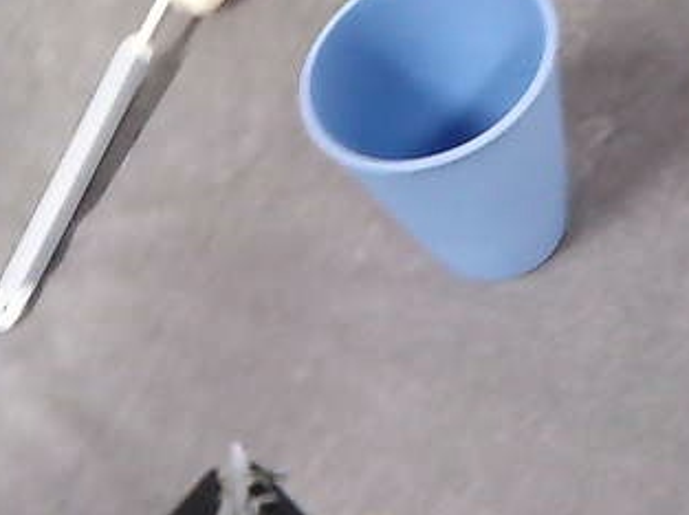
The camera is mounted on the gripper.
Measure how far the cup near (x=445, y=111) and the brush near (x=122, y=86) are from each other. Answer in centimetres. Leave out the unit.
18.9
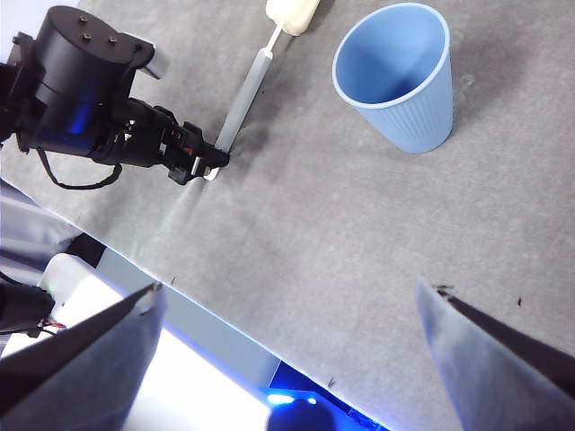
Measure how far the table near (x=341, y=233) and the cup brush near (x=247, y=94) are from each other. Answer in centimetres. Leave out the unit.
21.1
